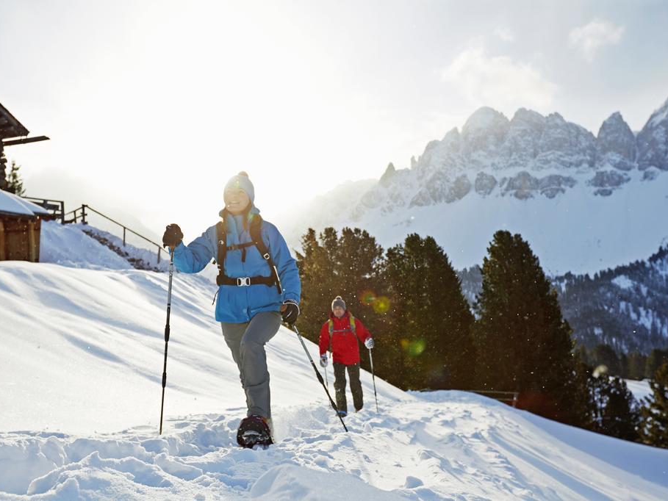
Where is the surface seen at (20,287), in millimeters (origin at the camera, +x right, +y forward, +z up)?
(-6354, 9186, -756)

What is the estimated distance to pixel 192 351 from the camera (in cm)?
929

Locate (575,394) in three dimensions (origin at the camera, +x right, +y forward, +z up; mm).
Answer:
(13556, 26305, -8095)

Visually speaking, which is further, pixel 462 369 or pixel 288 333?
pixel 462 369

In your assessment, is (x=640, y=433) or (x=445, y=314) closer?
(x=445, y=314)

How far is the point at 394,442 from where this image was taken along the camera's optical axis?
6042 mm

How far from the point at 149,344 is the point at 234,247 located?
16.7 feet

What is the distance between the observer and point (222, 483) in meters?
3.19

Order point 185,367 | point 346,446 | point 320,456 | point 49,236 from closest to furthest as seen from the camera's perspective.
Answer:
point 320,456 < point 346,446 < point 185,367 < point 49,236

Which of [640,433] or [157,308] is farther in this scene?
[640,433]

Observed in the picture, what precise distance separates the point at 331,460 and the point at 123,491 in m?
2.07

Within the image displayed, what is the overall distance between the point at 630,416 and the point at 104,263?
4996cm

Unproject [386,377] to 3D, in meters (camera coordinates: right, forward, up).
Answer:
(2.87, 25.13, -6.94)

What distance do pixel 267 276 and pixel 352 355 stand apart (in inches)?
193

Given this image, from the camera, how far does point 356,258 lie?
2556cm

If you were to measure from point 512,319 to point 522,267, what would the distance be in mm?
3297

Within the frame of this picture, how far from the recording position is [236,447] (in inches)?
163

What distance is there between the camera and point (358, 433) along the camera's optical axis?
19.9 ft

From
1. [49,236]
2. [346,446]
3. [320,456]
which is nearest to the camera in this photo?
[320,456]

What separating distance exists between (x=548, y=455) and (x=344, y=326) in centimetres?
447

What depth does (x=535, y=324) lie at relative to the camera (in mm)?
27195

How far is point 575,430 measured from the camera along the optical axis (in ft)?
43.3

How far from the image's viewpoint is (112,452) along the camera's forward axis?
11.2 ft
